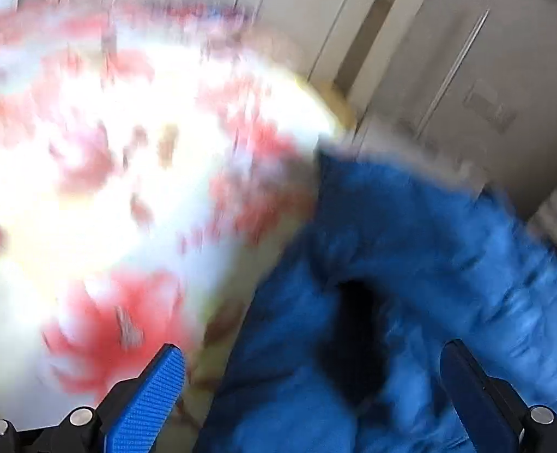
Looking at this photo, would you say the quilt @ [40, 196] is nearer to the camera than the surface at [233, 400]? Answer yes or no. no
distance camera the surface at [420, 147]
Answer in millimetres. 883 millimetres
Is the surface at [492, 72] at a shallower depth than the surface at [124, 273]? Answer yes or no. no
